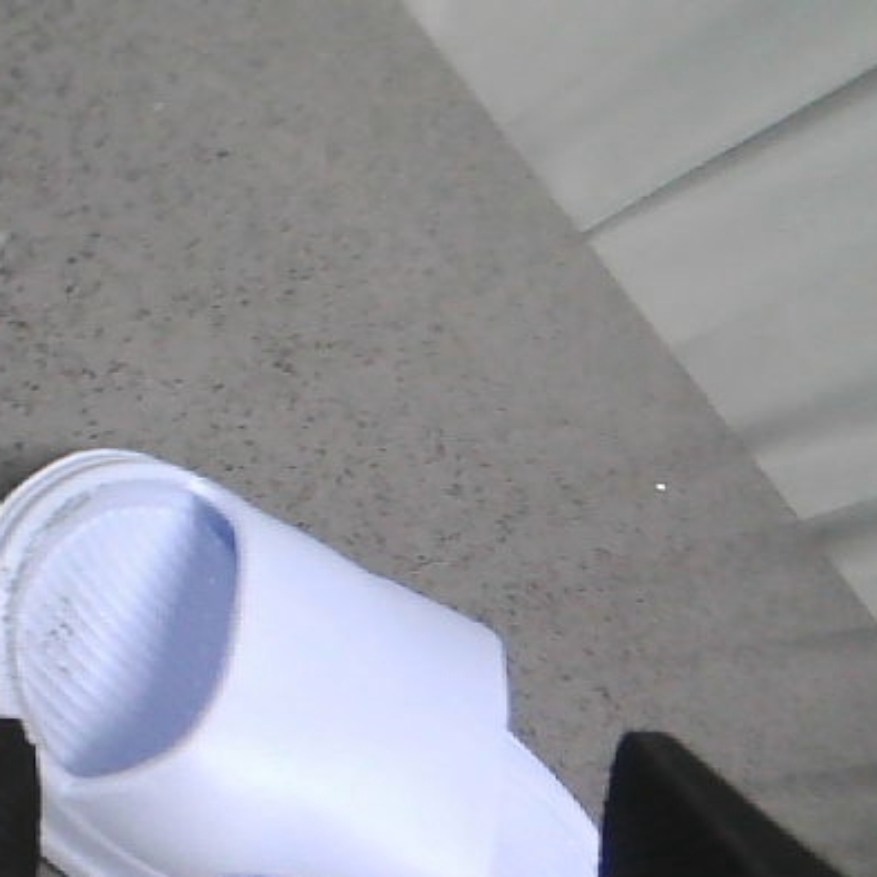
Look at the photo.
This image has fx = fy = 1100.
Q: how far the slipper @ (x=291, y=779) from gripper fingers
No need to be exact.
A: Close to 4 inches.
